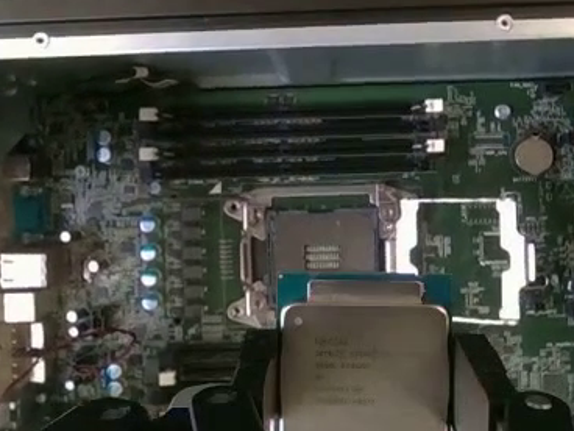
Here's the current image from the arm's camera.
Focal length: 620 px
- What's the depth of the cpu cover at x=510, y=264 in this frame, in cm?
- That's 29.4cm.
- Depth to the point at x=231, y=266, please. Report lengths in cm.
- 33.5cm, roughly.
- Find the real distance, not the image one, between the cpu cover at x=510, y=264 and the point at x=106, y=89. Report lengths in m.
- Around 0.220m.
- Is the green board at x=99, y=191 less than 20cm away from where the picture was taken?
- No.
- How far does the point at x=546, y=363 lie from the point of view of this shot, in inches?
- I'd estimate 12.9in.
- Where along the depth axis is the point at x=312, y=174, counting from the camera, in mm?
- About 327mm.
